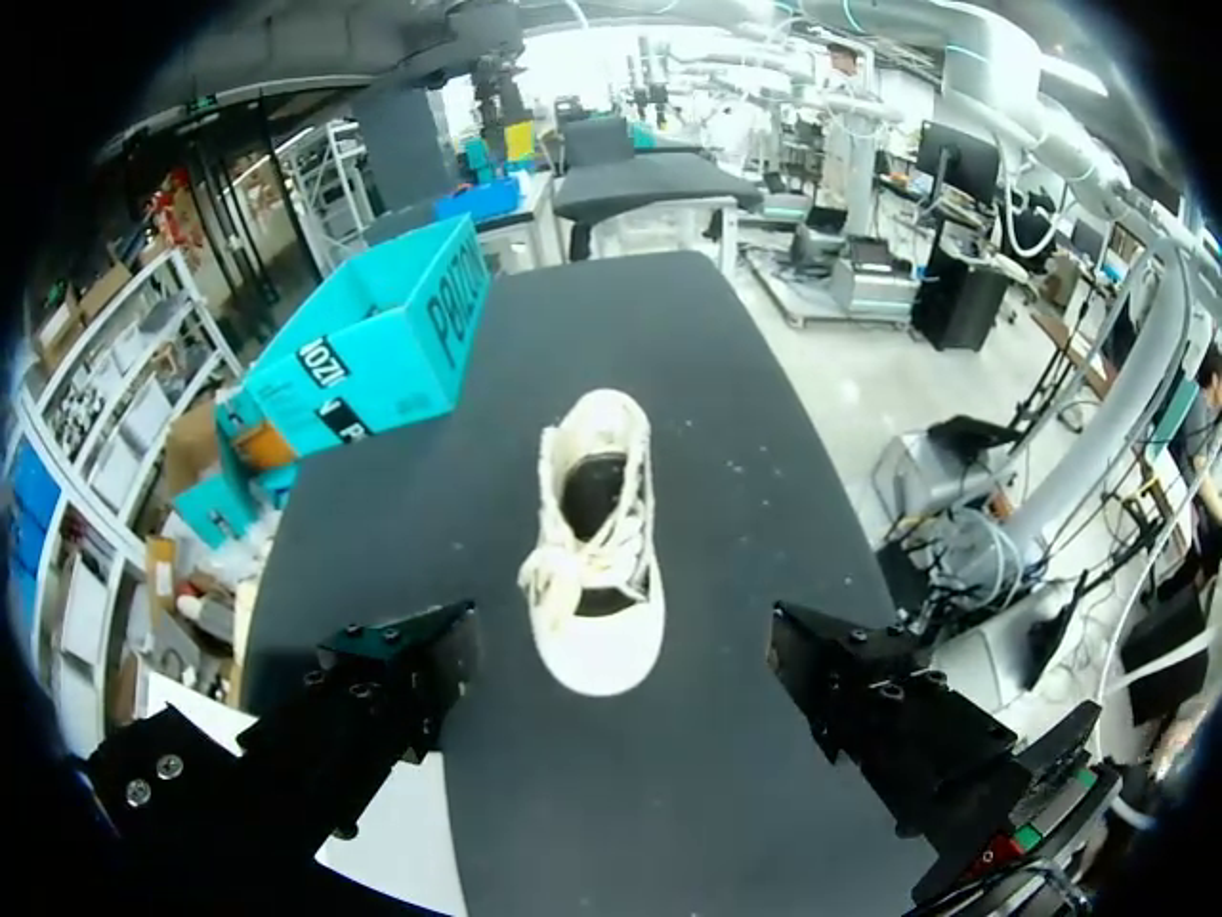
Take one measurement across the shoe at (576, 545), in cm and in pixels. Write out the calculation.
Real size ≈ 7.8 cm
Endpoints: (534, 549), (652, 539)
Size in the image = √((652 - 534)² + (549 - 539)²) = 118 px
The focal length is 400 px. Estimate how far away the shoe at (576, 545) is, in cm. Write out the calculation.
Depth = focal length × real size / size in the image = 400 × 7.8 / 118 = 26.4 cm
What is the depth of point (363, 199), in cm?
249.1
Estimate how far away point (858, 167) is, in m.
1.38
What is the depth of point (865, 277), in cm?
154.5
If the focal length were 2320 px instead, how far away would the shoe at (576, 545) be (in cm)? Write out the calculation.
Depth = focal length × real size / size in the image = 2320 × 7.8 / 118 = 153.4 cm
